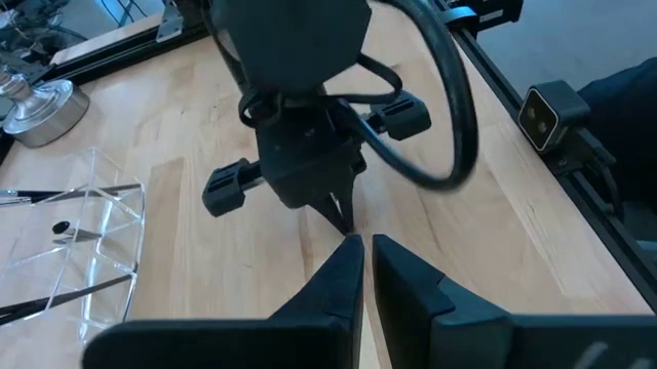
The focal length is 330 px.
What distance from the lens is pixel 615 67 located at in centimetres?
137.3

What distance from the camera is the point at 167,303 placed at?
12.40 inches

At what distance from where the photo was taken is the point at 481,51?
39.4cm

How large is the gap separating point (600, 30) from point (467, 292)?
6.631ft

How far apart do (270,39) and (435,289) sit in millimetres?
138

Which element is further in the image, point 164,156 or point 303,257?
point 164,156

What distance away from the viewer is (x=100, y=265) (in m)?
0.365

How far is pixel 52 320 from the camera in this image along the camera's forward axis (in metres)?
0.341

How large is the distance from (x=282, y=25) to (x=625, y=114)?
28.84 inches

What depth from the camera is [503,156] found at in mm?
306

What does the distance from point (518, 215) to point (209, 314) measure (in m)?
0.280

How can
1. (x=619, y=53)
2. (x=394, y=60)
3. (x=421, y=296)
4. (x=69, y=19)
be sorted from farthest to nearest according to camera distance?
(x=69, y=19) → (x=619, y=53) → (x=394, y=60) → (x=421, y=296)

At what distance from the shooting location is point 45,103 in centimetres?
53.1

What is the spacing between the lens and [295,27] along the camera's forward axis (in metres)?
0.156

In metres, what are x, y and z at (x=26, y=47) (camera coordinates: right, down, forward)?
(-2.106, -0.969, 2.275)

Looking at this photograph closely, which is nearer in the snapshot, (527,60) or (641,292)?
(641,292)

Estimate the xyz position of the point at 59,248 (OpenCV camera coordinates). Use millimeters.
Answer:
(-330, 74, 398)

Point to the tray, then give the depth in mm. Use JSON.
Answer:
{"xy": [98, 231], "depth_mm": 397}
